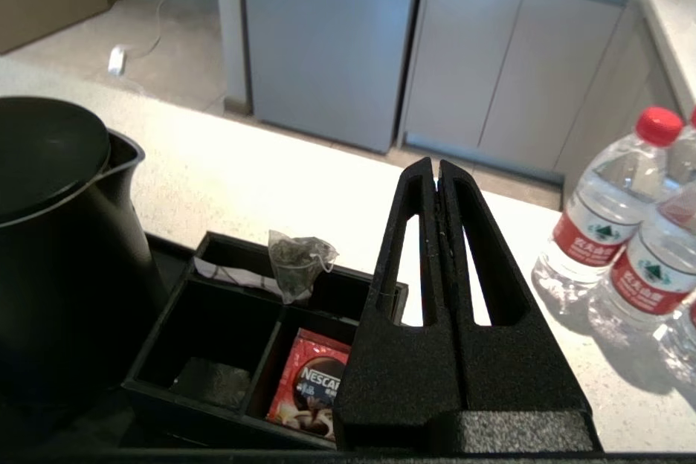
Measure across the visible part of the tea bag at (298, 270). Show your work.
True size ~ 4.5 cm
Endpoints: (293, 302), (304, 237)
Size in the image = sqrt((304 - 293)**2 + (302 - 237)**2) = 66 px
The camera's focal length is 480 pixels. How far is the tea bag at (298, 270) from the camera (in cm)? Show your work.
Depth = focal length * true size / size in the image = 480 * 4.5 / 66 = 32.7 cm
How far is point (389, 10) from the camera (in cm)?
169.3
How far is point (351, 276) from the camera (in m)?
0.346
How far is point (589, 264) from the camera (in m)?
0.448
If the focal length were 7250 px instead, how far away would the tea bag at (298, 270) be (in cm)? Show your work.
Depth = focal length * true size / size in the image = 7250 * 4.5 / 66 = 494.3 cm
